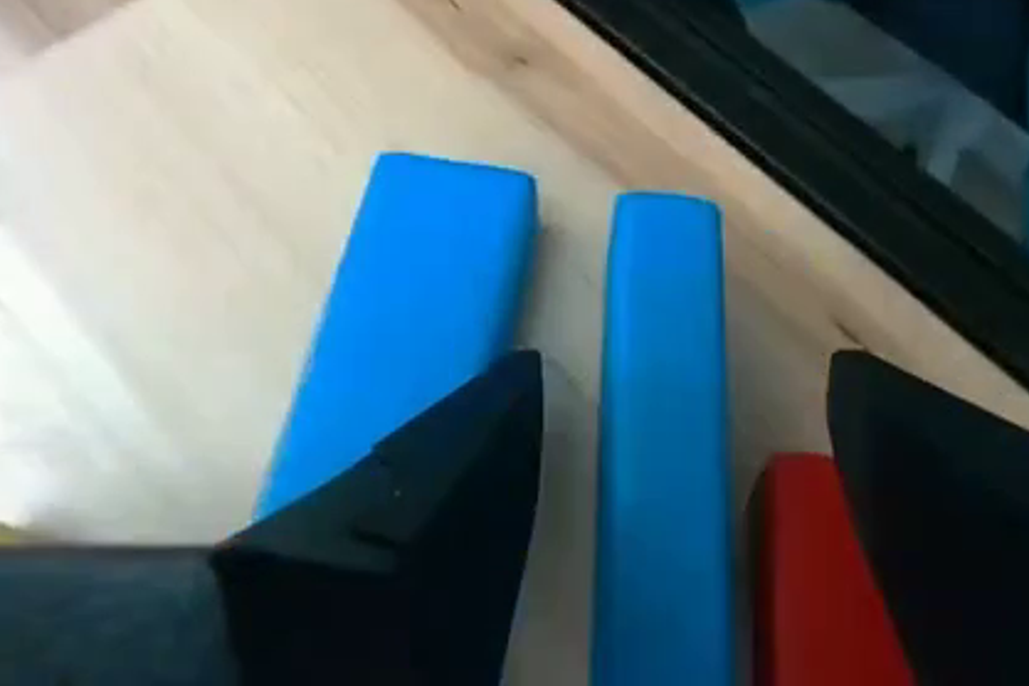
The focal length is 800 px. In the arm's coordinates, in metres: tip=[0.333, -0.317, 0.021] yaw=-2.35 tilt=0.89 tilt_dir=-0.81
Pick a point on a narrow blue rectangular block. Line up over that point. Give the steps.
Narrow blue rectangular block: pixel (662, 428)
Going straight down, the gripper lands at: (688, 391)
Gap right in the picture ≈ -0.004 m
Gap up in the picture ≈ -0.007 m
Picture right, in the arm's axes = (cos(yaw), sin(yaw)) = (cos(-2.35), sin(-2.35)) = (-0.703, -0.711)
Picture up, in the arm's axes = (-sin(yaw), cos(yaw)) = (0.711, -0.703)
Move = gap right · picture right + gap up · picture up = -0.004 · (-0.703, -0.711) + (-0.007) · (0.711, -0.703) = (-0.002, 0.008) m
Goal = tip + move = (0.333, -0.317) + (-0.002, 0.008) = (0.331, -0.309) m
Length of the move = √((-0.002)² + 0.008²) = 0.008 m
Lined up before moving (within 0.02 m)? 0.008 < 0.02, so yes
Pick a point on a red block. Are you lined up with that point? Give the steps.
Red block: pixel (818, 578)
Going straight down, the gripper lands at: (688, 391)
Gap right in the picture ≈ 0.014 m
Gap up in the picture ≈ -0.024 m
Picture right, in the arm's axes = (cos(yaw), sin(yaw)) = (cos(-2.35), sin(-2.35)) = (-0.703, -0.711)
Picture up, in the arm's axes = (-sin(yaw), cos(yaw)) = (0.711, -0.703)
Move = gap right · picture right + gap up · picture up = 0.014 · (-0.703, -0.711) + (-0.024) · (0.711, -0.703) = (-0.027, 0.007) m
Goal = tip + move = (0.333, -0.317) + (-0.027, 0.007) = (0.306, -0.310) m
Length of the move = √((-0.027)² + 0.007²) = 0.028 m
Lined up (within 0.02 m)? 0.028 ≥ 0.02, so no
